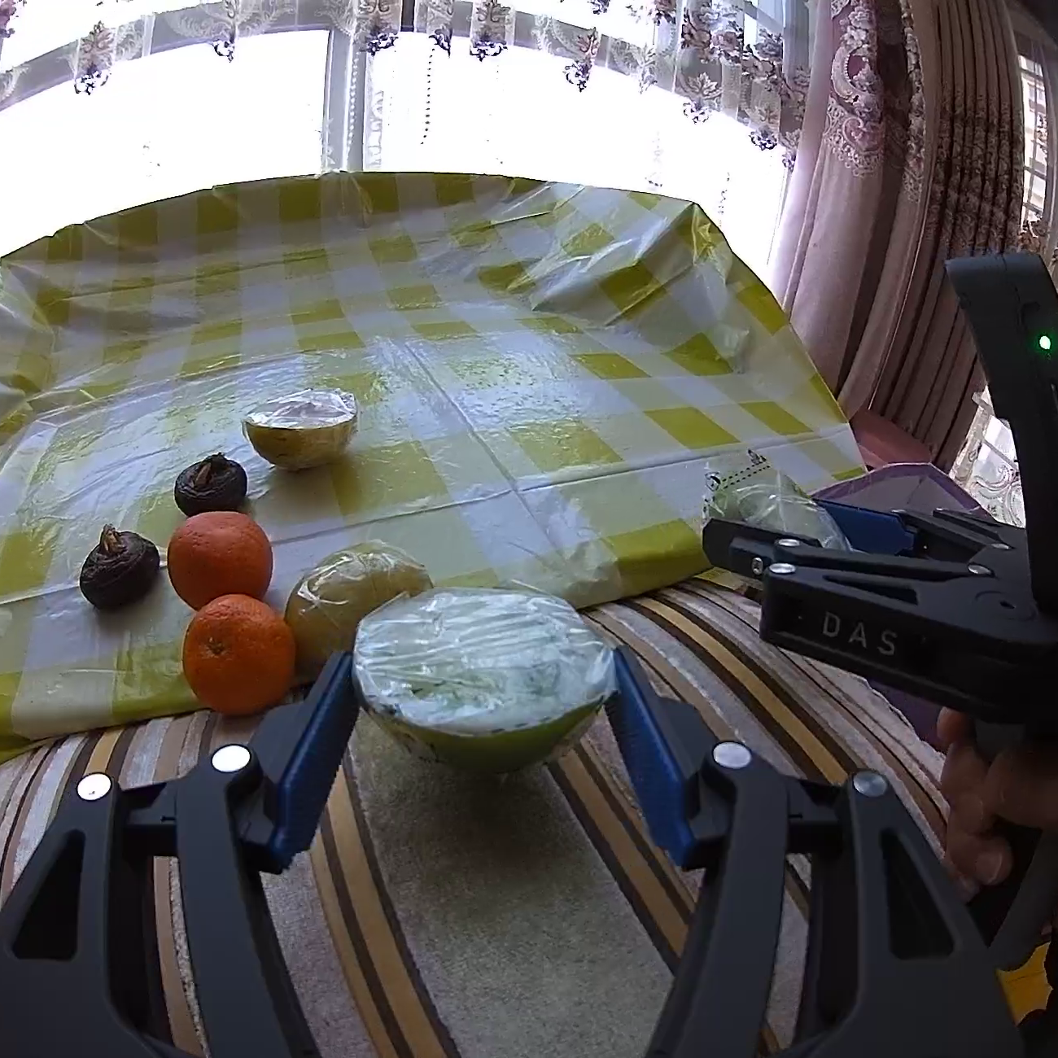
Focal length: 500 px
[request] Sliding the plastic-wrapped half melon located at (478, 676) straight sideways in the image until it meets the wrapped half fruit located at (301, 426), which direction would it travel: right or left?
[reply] Left.
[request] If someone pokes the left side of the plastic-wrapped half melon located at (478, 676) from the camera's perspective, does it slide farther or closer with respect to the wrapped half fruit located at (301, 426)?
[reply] Farther.
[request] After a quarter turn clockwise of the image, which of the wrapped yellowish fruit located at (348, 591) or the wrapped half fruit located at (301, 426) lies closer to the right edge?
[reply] The wrapped half fruit.
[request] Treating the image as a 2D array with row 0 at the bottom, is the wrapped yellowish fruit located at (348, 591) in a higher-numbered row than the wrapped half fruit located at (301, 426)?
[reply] No.
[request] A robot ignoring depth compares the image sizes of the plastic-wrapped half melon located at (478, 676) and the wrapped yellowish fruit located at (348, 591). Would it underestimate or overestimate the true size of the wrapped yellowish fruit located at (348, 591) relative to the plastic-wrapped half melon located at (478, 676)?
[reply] Underestimate.
